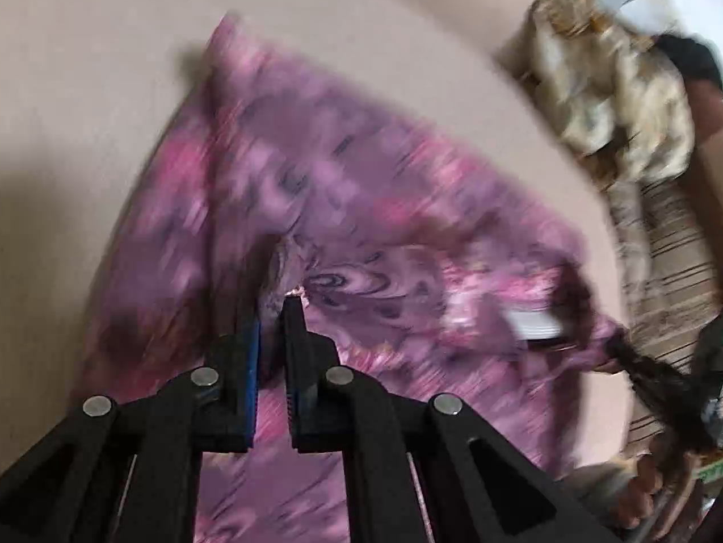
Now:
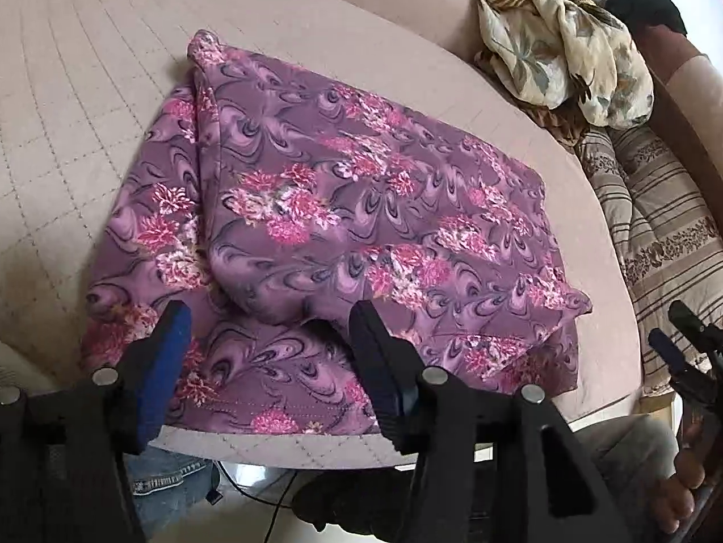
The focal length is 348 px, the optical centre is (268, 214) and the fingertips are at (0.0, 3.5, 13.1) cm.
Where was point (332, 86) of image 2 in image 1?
[396, 120]
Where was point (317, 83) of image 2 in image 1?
[380, 114]
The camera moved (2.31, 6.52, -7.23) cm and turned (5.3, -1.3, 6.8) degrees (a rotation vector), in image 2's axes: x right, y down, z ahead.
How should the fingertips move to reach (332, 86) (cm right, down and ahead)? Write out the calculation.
Same point in image 1: (396, 120)
Lens distortion: small
Corrected for the turn = (396, 120) rotated by (-5.3, 1.3, -6.8) degrees = (392, 138)
Parallax in x = 392 - 332 = 60 px
Pixels from centre = 392 - 268 = 124 px
Depth = (focal length · move right - pixels from centre · move ahead) / parallax = (348 · 2.31 - 124 · (-7.23)) / 60 = (803.88 - (-896.52)) / 60 = 1700.4 / 60 = 28.3 cm
Right of the camera ≈ 5.5 cm
Down from the camera ≈ -11.1 cm
Offset = (right, down, depth) - fingertips = (5.5, -11.1, 28.3) - (0.0, 3.5, 13.1) = (5.5, -14.6, 15.2) cm
Between the fingers? no
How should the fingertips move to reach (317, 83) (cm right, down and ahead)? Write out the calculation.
Same point in image 1: (380, 114)
Lens distortion: small
Corrected for the turn = (380, 114) rotated by (-5.3, 1.3, -6.8) degrees = (375, 135)
Parallax in x = 375 - 317 = 58 px
Pixels from centre = 375 - 268 = 107 px
Depth = (focal length · move right - pixels from centre · move ahead) / parallax = (348 · 2.31 - 107 · (-7.23)) / 58 = (803.88 - (-773.61)) / 58 = 1577.49 / 58 = 27.2 cm
Right of the camera ≈ 4.0 cm
Down from the camera ≈ -10.8 cm
Offset = (right, down, depth) - fingertips = (4.0, -10.8, 27.2) - (0.0, 3.5, 13.1) = (4.0, -14.3, 14.1) cm
Between the fingers? no
